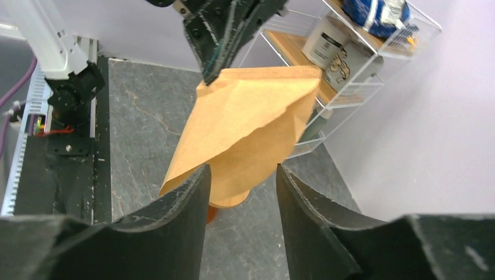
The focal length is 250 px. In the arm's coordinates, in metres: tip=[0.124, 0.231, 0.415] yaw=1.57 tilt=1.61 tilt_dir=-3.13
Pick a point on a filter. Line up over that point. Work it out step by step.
Filter: at (245, 128)
Spot straight below the gripper: below the image
Offset right in the image ≈ -0.003 m
Offset up in the image ≈ 0.026 m
Image right, in the arm's axes = (cos(yaw), sin(yaw)) = (cos(1.57), sin(1.57)) = (0.001, 1.000)
Image up, in the arm's axes = (-sin(yaw), cos(yaw)) = (-1.000, 0.001)
Move = offset right × image right + offset up × image up = -0.003 × (0.001, 1.000) + 0.026 × (-1.000, 0.001) = (-0.026, -0.003) m
New position = tip + move = (0.124, 0.231) + (-0.026, -0.003) = (0.098, 0.228) m
Length of the move = √((-0.026)² + (-0.003)²) = 0.026 m
Lined up before moving (within 0.02 m)? 0.026 ≥ 0.02, so no
